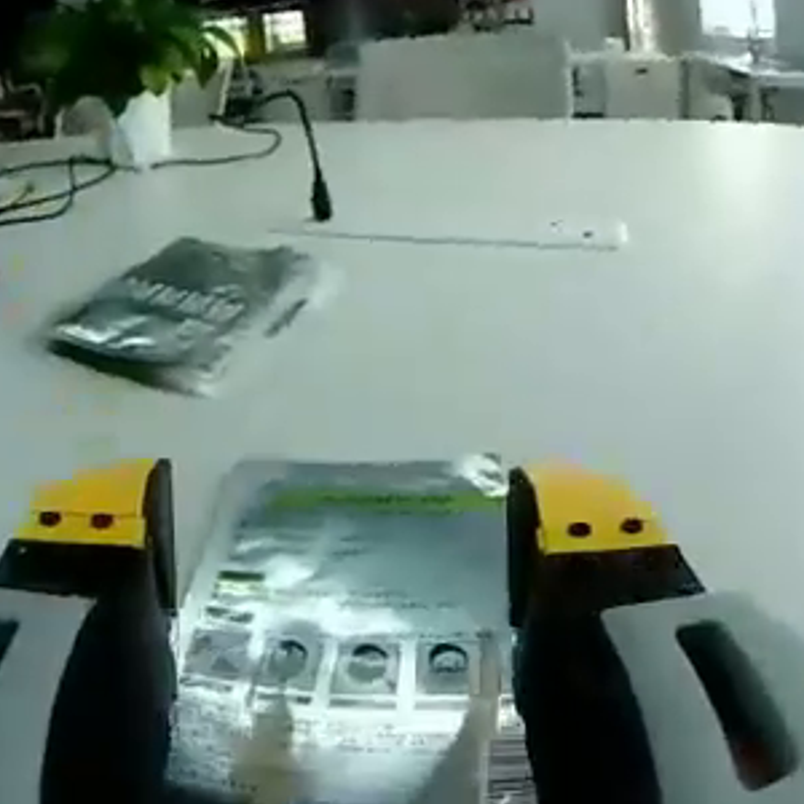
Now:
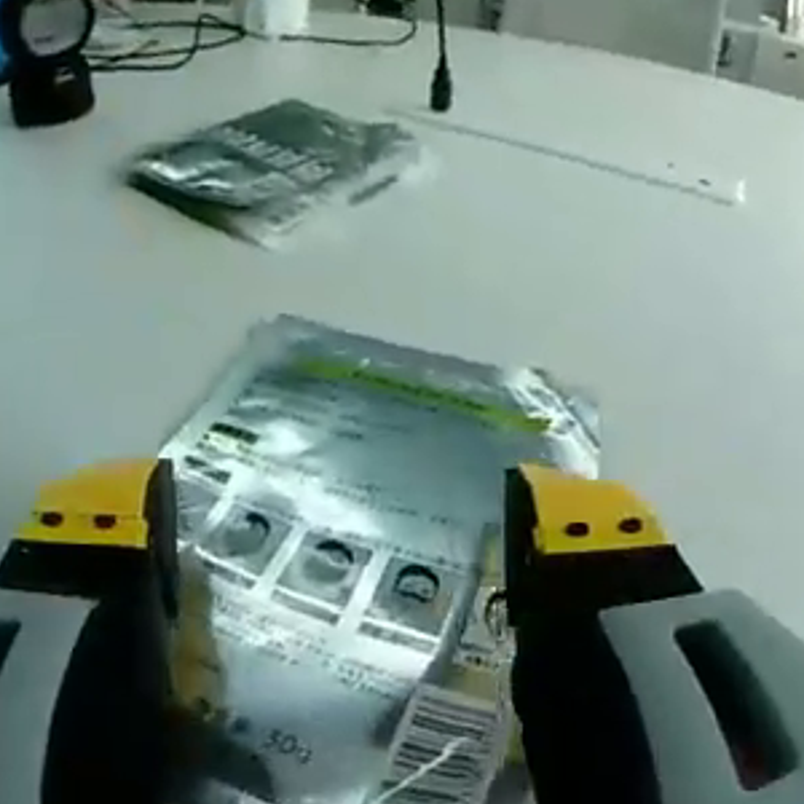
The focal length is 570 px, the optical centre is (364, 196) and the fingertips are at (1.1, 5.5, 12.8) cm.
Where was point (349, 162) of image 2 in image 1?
[255, 293]
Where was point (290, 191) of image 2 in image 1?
[210, 335]
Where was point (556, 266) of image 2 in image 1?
[473, 354]
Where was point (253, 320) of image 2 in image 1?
[218, 470]
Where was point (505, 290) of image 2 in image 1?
[434, 389]
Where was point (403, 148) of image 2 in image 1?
[303, 269]
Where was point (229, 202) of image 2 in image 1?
[156, 358]
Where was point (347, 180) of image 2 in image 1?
[258, 313]
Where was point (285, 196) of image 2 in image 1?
[207, 342]
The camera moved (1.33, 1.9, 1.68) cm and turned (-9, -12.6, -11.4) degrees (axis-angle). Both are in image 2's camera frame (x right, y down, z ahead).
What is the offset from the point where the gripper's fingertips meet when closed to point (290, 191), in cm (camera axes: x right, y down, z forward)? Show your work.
In image 1: (210, 335)
Lens distortion: too large to triangulate
Depth by eye ≈ 29.7 cm
Right of the camera = (x - centre x) · depth / focal length = (290 - 364) · 29.7 / 570 = -3.9 cm
Down from the camera = (y - centre y) · depth / focal length = (191 - 196) · 29.7 / 570 = -0.3 cm
From the fingertips = (right, down, depth) - fingertips = (-3.9, -0.3, 29.7) - (1.1, 5.5, 12.8) = (-5.0, -5.8, 16.9) cm
Would closing now pinch that exact spot? no
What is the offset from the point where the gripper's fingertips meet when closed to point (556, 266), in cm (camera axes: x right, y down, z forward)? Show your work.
In image 1: (473, 354)
Lens distortion: too large to triangulate
Depth by eye ≈ 24.8 cm
Right of the camera ≈ 8.7 cm
Down from the camera ≈ 3.2 cm
From the fingertips = (right, down, depth) - fingertips = (8.7, 3.2, 24.8) - (1.1, 5.5, 12.8) = (7.6, -2.3, 12.0) cm
Would closing now pinch that exact spot? no
